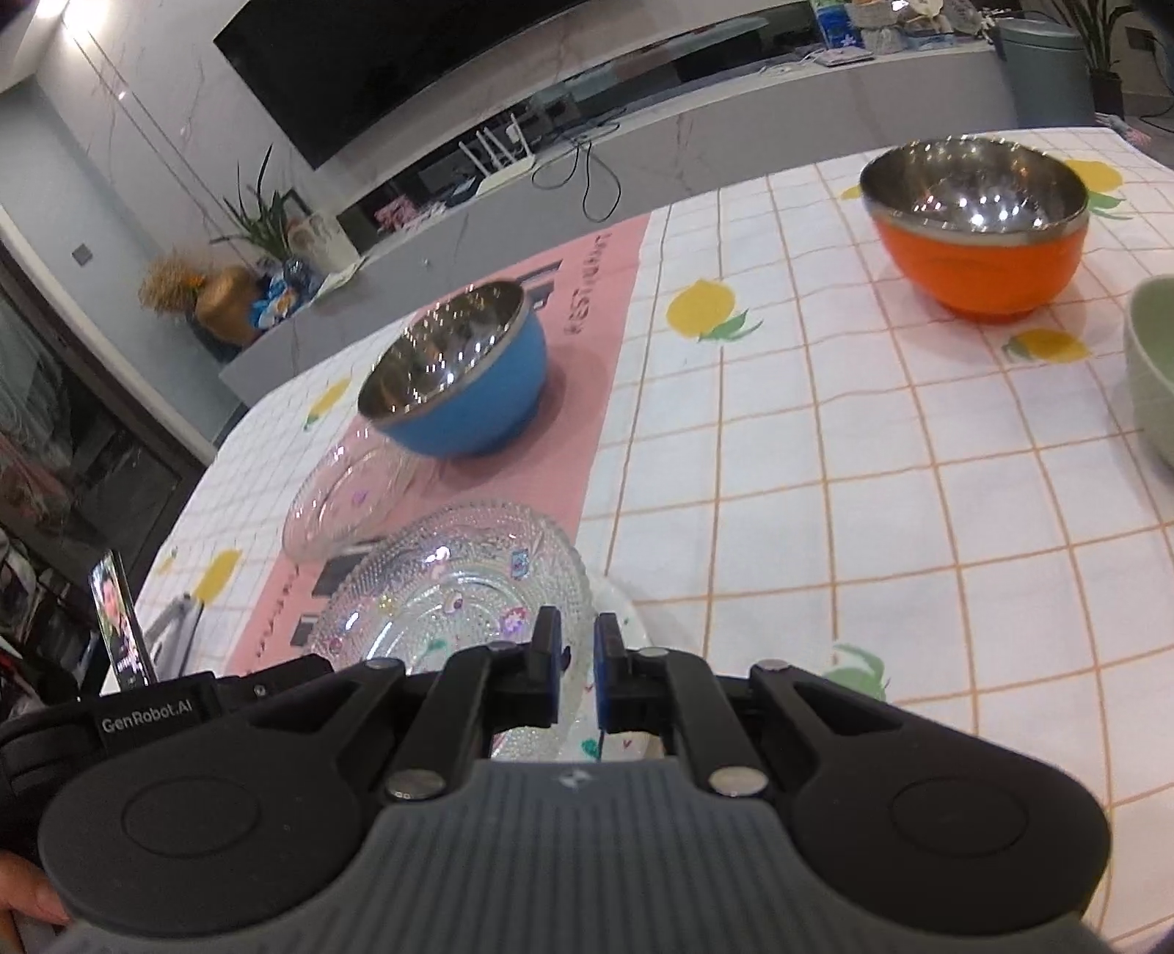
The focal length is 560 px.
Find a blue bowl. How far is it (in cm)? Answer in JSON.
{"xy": [458, 382], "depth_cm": 27.3}
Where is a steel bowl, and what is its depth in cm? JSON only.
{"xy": [976, 240], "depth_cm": 16.1}
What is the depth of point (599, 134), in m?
1.269
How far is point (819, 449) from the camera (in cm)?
22.2
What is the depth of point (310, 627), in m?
0.325
